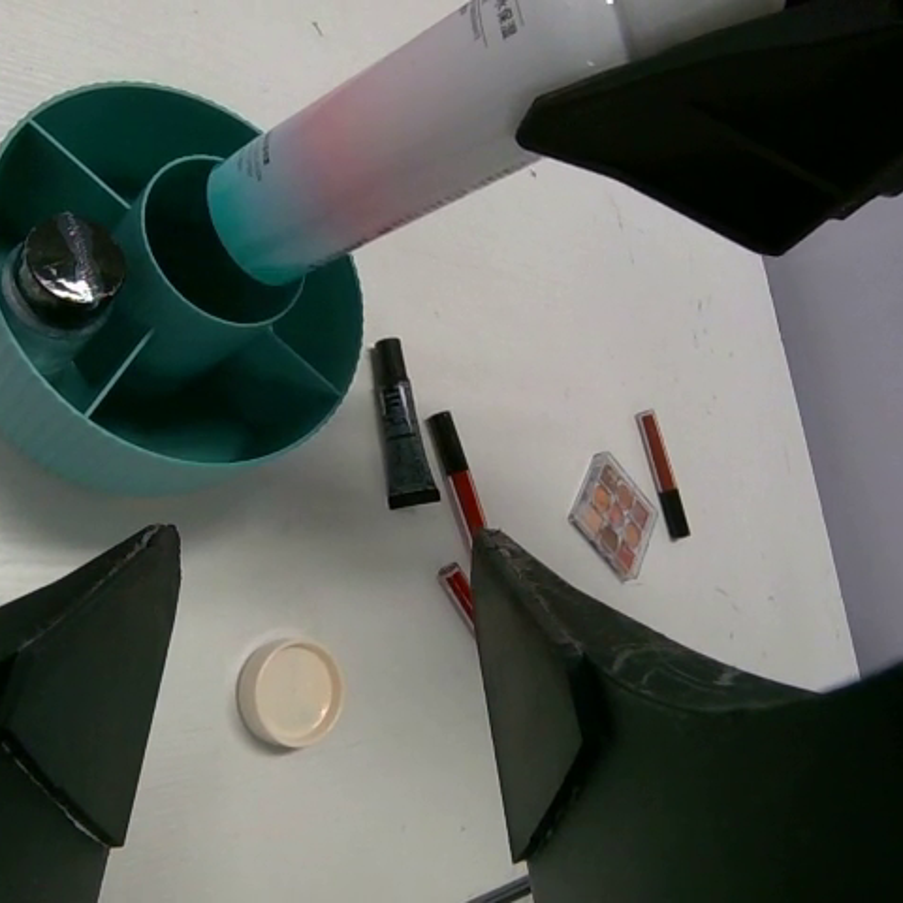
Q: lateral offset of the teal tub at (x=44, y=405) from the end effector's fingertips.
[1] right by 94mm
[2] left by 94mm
[2]
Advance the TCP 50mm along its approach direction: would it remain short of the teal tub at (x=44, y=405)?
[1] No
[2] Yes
[2]
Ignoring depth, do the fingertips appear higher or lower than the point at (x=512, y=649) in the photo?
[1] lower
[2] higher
[2]
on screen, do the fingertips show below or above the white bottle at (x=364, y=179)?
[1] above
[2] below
[2]
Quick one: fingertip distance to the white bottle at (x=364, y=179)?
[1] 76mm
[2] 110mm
[2]
